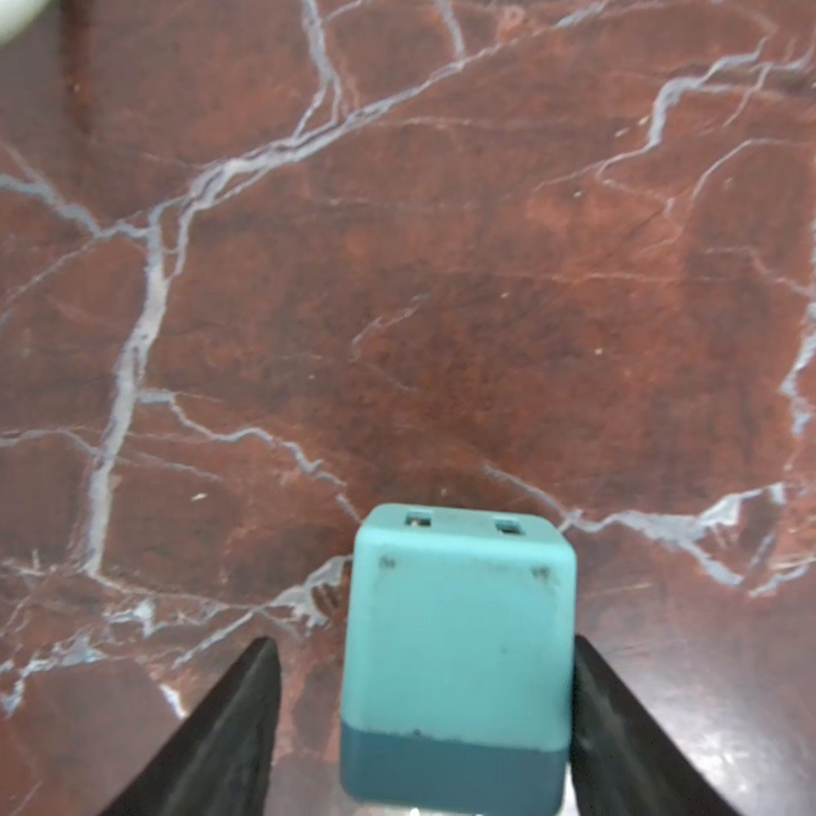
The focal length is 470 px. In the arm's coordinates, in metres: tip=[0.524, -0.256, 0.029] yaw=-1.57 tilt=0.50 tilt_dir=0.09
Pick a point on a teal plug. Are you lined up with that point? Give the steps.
Teal plug: at (461, 595)
Where the gripper would land: (420, 661)
Offset right in the image ≈ 0.008 m
Offset up in the image ≈ 0.019 m
Image right, in the arm's axes = (cos(yaw), sin(yaw)) = (cos(-1.57), sin(-1.57)) = (0.001, -1.000)
Image up, in the arm's axes = (-sin(yaw), cos(yaw)) = (1.000, 0.001)
Move = offset right × image right + offset up × image up = 0.008 × (0.001, -1.000) + 0.019 × (1.000, 0.001) = (0.019, -0.008) m
Target = tip + move = (0.524, -0.256) + (0.019, -0.008) = (0.543, -0.264) m
Distance to move = √(0.019² + (-0.008)²) = 0.021 m
Lined up (within 0.02 m)? 0.021 ≥ 0.02, so no
